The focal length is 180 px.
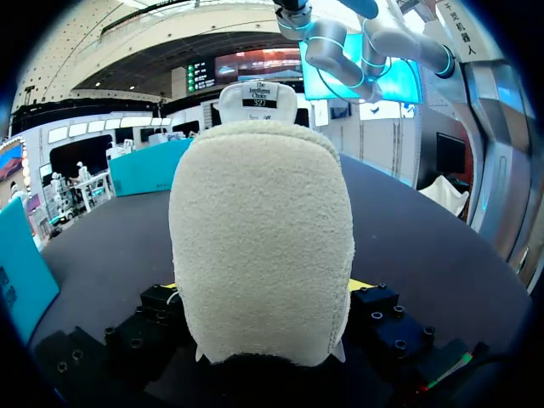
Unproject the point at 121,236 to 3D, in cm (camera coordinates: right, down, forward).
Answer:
(-25.6, 4.9, 23.0)

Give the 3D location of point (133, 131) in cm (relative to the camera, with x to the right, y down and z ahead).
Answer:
(-483.1, -271.0, 452.2)

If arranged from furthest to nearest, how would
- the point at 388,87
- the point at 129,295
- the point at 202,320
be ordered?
1. the point at 388,87
2. the point at 129,295
3. the point at 202,320

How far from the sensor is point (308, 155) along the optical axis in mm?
46

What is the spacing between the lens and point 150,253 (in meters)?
0.192

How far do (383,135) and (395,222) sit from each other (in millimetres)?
4137

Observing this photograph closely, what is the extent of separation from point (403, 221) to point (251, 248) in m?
0.276

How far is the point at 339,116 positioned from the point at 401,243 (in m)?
5.500

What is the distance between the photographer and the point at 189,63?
14.002ft

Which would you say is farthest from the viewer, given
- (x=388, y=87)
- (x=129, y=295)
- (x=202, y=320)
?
(x=388, y=87)

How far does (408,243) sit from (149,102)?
26.053 ft

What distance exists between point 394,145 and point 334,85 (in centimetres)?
270.9

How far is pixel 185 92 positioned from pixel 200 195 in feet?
23.277

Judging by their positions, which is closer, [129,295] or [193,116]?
[129,295]

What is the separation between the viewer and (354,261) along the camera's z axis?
0.539 ft

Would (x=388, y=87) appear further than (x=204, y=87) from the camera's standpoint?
No

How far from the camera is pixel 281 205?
44 mm

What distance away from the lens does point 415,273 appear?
0.423 ft

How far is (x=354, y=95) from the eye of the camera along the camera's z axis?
1130mm

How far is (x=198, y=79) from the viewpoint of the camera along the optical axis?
463.7cm

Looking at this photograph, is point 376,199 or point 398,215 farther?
point 376,199

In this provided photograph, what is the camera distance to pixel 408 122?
2.346m

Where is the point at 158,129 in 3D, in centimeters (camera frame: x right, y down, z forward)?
(-435.1, -306.3, 552.9)
